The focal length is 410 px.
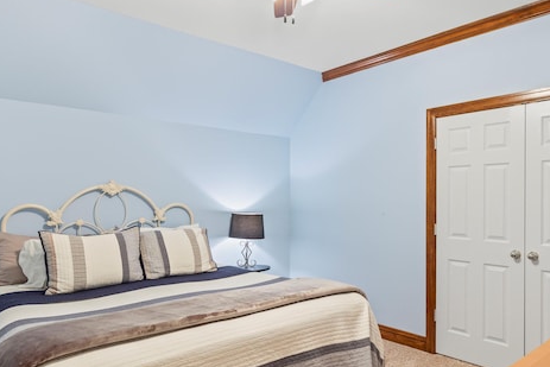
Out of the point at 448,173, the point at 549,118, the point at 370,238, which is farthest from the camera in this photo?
the point at 370,238

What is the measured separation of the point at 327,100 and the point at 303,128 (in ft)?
1.49

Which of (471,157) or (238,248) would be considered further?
(238,248)

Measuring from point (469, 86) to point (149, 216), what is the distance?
290 cm

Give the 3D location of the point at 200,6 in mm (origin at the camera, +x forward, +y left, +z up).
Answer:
(2860, 503, 1197)

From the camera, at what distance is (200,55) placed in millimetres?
3567

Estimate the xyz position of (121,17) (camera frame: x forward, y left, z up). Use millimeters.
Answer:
(3041, 1093, 1186)

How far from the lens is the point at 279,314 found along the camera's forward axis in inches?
80.5

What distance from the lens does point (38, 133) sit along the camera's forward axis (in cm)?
318

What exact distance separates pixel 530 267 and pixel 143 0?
3206 millimetres

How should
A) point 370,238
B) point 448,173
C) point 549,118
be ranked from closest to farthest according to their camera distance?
point 549,118 < point 448,173 < point 370,238

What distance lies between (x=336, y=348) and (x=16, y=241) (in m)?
2.28

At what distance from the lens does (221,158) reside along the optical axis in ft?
14.0

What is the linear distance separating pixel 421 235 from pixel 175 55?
2.56 m

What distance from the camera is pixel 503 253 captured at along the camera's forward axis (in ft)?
9.56

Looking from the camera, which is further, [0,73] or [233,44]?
[233,44]

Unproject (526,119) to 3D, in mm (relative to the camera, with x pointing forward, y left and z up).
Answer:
(2814, -1774, 450)

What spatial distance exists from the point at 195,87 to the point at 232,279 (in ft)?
6.04

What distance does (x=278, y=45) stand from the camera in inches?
140

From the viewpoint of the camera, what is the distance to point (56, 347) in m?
1.47

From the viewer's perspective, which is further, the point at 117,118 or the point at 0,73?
the point at 117,118

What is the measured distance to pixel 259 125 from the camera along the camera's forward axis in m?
4.49

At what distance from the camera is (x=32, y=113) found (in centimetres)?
317
